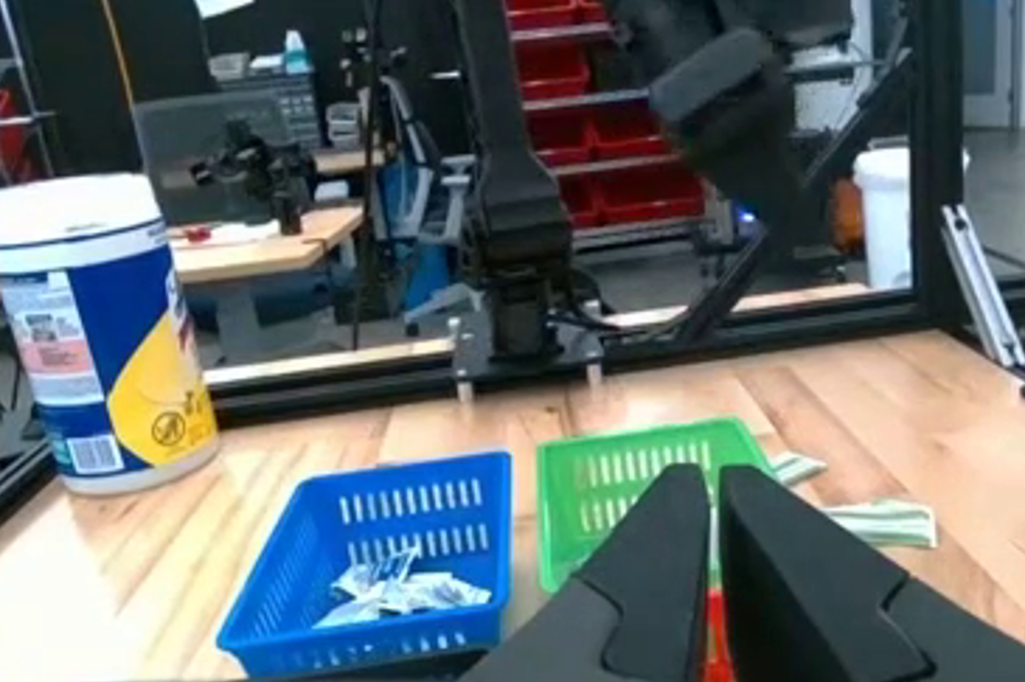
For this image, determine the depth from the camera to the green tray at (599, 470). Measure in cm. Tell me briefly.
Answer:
Estimated at 49.1 centimeters.
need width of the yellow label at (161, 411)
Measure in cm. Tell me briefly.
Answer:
The yellow label at (161, 411): about 6.4 centimeters.
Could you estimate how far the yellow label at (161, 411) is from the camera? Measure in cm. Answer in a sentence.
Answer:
I'd say 60.5 centimeters.
